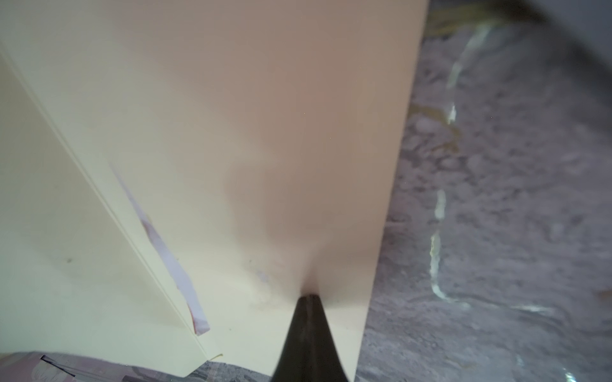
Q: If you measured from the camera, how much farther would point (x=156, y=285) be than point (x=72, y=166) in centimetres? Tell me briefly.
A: The front-to-back separation from point (x=72, y=166) back to point (x=156, y=285) is 3.8 cm.
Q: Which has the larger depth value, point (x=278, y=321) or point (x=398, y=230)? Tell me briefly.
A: Depth comparison of point (x=278, y=321) and point (x=398, y=230): the farther is point (x=278, y=321).
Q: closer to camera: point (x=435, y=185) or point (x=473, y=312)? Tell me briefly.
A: Of point (x=435, y=185) and point (x=473, y=312), nearest the camera position is point (x=435, y=185).
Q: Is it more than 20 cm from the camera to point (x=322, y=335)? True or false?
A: False
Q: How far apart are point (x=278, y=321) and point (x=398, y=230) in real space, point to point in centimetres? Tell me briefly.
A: The vector from point (x=278, y=321) to point (x=398, y=230) has a length of 8.5 cm.
